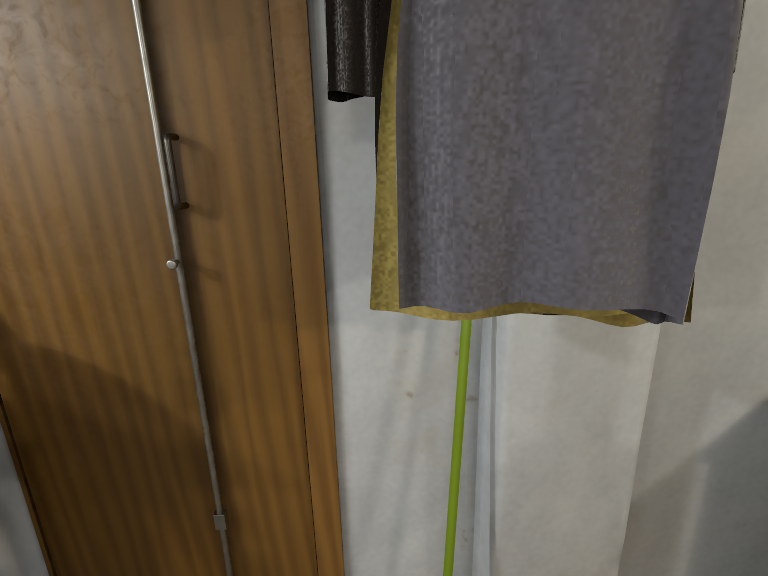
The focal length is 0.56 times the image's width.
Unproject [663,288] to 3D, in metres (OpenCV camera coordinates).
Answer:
(0.308, 0.001, 0.488)

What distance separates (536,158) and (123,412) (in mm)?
1128

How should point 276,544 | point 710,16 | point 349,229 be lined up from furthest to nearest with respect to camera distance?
point 276,544, point 349,229, point 710,16

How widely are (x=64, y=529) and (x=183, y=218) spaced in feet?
3.163

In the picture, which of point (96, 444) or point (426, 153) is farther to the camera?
point (96, 444)

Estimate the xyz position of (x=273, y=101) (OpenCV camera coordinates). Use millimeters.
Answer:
(-224, -377, 896)

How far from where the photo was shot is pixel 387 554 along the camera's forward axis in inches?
48.59

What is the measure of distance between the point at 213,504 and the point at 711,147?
1304 mm

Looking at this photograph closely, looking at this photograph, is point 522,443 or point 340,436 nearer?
point 522,443

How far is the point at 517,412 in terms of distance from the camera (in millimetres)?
955

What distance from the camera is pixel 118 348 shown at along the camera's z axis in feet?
3.477

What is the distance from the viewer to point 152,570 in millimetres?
1262

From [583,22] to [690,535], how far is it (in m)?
1.373

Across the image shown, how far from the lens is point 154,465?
1157 mm

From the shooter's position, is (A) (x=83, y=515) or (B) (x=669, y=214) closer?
(B) (x=669, y=214)

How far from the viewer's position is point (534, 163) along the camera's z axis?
48.4 centimetres

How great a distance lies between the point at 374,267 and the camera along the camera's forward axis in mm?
634

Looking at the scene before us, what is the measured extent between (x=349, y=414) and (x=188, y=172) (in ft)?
2.199

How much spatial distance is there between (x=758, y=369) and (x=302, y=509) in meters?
1.195

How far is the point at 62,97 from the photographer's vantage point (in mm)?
898

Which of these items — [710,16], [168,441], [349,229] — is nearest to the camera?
[710,16]

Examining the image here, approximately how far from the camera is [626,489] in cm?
105.7

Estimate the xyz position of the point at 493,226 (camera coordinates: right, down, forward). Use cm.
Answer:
(12.6, -7.1, 51.1)
